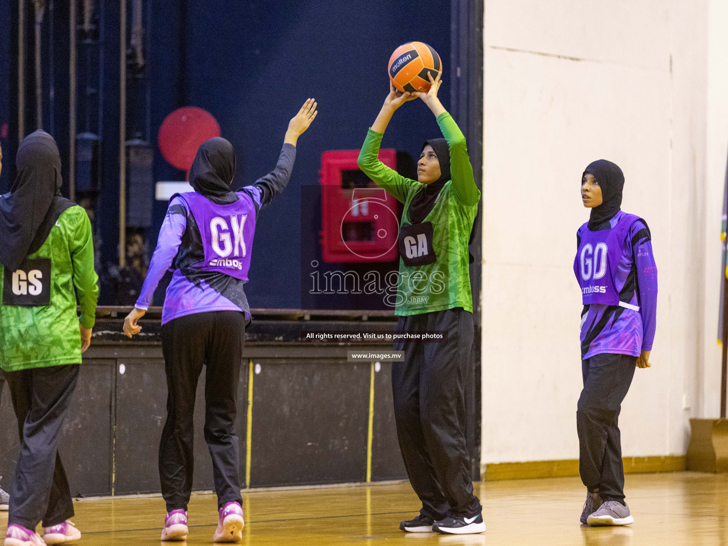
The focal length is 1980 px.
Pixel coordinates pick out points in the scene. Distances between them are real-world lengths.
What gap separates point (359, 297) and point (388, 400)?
6.45ft

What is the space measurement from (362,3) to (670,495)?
542 cm

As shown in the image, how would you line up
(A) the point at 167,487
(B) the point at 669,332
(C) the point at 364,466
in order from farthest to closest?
(B) the point at 669,332, (C) the point at 364,466, (A) the point at 167,487

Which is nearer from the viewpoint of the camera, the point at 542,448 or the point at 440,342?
the point at 440,342

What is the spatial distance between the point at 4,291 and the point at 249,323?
1222 mm

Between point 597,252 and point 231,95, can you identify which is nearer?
point 597,252

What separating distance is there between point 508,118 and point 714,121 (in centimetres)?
279

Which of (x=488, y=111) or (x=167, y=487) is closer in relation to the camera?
(x=167, y=487)

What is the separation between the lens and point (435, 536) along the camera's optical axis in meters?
8.55

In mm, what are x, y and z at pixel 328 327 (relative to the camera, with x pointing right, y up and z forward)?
(-238, -363, 13158)

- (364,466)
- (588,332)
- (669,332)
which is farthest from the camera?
(669,332)

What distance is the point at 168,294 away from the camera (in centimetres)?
827

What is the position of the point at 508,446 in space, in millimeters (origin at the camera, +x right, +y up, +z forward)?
(1052, -1259, 14393)

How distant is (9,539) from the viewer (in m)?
7.13

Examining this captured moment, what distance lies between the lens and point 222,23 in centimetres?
1704

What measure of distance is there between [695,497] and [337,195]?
15.8 ft

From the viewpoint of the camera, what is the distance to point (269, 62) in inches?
660

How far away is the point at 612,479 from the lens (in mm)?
9447

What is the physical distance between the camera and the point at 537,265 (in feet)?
48.4

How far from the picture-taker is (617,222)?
9.68 meters

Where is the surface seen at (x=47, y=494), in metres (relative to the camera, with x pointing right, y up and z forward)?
(-1.18, -0.83, 7.41)

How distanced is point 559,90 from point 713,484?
3248 millimetres

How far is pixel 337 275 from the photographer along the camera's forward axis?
1578 centimetres
